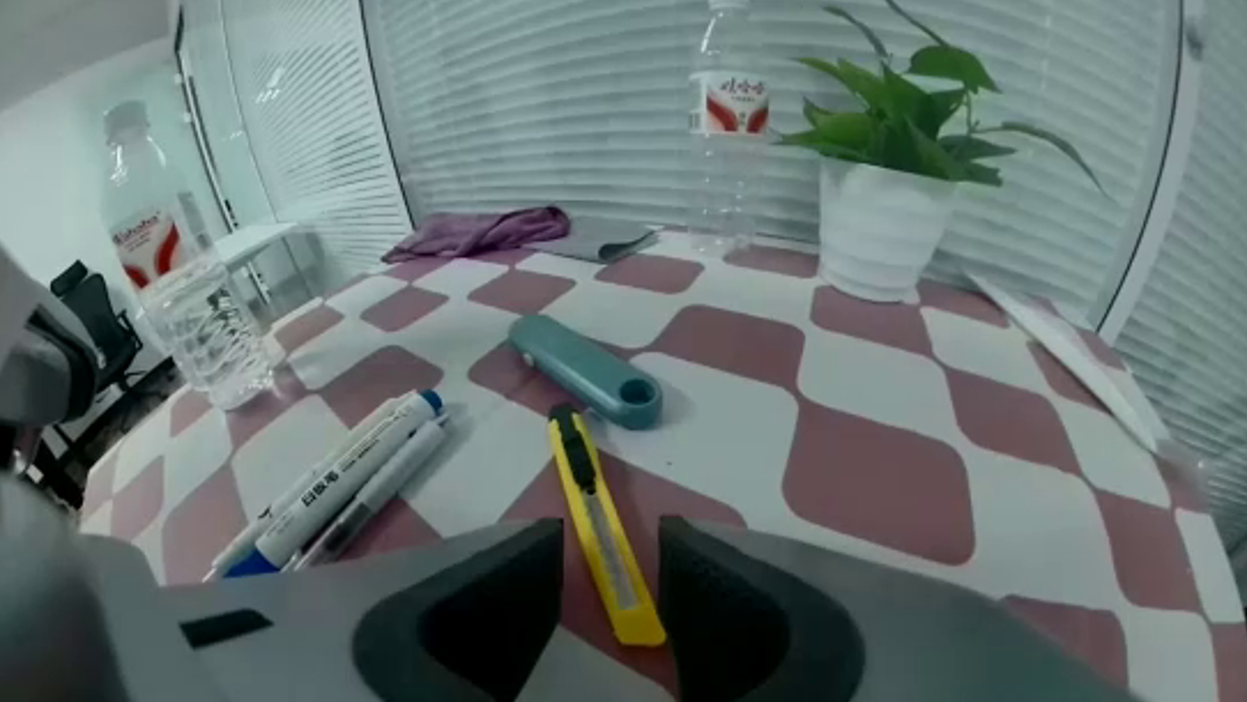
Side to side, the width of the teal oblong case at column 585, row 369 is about 3 cm.
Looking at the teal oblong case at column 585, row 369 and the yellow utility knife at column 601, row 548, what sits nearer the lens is the yellow utility knife.
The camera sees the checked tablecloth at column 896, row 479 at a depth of 12 cm.
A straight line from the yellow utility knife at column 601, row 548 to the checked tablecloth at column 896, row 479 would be 12 cm long.
